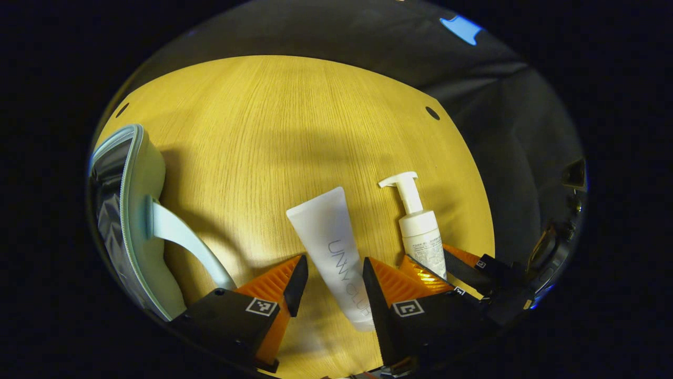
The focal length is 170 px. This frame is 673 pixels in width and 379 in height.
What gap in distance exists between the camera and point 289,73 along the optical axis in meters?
0.219

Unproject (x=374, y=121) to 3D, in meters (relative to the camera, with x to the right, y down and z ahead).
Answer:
(0.063, -0.132, 0.244)

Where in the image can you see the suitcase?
(142, 221)

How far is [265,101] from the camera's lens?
0.182 metres

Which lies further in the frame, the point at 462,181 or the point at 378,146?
the point at 462,181

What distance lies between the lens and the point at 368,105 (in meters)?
0.257

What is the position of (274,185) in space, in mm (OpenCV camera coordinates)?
(-59, -9, 156)

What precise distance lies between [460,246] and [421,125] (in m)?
0.296

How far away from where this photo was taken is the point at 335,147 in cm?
19.7

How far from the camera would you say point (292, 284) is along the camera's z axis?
0.314ft

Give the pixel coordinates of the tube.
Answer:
(336,252)

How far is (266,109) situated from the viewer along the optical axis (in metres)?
0.179

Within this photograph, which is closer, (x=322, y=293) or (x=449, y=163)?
(x=322, y=293)

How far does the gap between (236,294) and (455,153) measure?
484 mm

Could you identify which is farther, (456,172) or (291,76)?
(456,172)

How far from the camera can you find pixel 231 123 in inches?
6.11

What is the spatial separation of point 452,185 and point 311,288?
0.324 m

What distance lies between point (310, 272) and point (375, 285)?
7.0 centimetres

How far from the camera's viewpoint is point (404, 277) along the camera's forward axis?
9.7 centimetres
